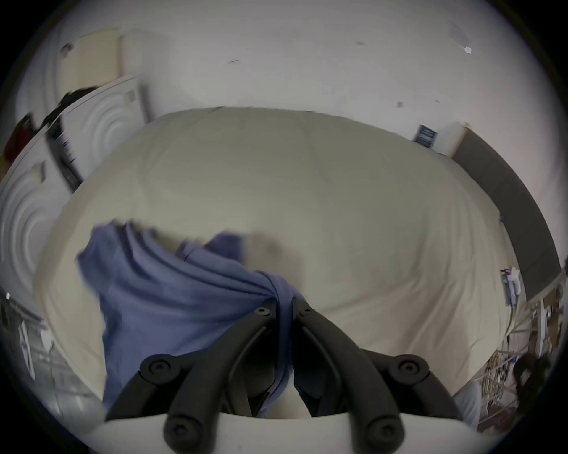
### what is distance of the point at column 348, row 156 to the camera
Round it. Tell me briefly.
About 17 inches.

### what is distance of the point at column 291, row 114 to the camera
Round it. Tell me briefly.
About 26 inches.

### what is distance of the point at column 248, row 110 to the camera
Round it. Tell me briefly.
About 26 inches.

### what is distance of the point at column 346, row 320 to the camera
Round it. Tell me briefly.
About 7 inches.

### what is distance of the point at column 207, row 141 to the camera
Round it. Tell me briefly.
About 17 inches.

